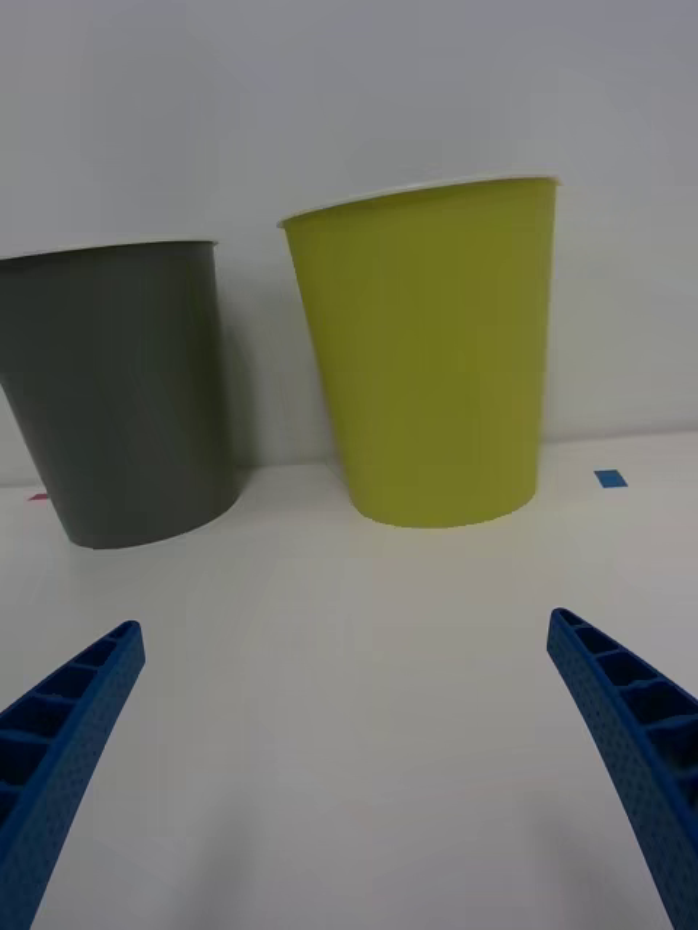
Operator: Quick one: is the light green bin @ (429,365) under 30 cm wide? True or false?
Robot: True.
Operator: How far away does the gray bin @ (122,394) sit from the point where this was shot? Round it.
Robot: Around 42 cm.
